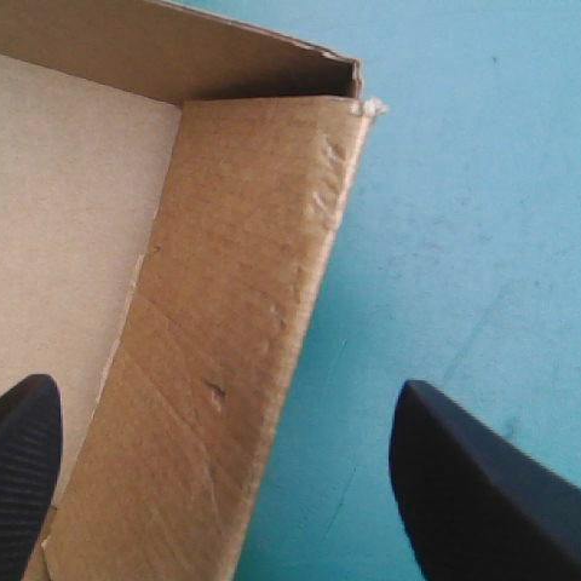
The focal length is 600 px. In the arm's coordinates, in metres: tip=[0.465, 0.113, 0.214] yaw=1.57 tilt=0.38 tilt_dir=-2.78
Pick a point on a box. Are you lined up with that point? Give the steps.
Box: at (91, 193)
Spot straight below the gripper: (234, 402)
Error right in the image ≈ -0.072 m
Error up in the image ≈ 0.060 m
Image right, in the arm's axes = (cos(yaw), sin(yaw)) = (cos(1.57), sin(1.57)) = (0.001, 1.000)
Image up, in the arm's axes = (-sin(yaw), cos(yaw)) = (-1.000, 0.001)
Move = error right * image right + error up * image up = -0.072 * (0.001, 1.000) + 0.060 * (-1.000, 0.001) = (-0.060, -0.072) m
Target = tip + move = (0.465, 0.113) + (-0.060, -0.072) = (0.405, 0.041) m
Length of the move = sqrt((-0.060)^2 + (-0.072)^2) = 0.094 m
Lined up (within 0.02 m)? 0.094 >= 0.02, so no
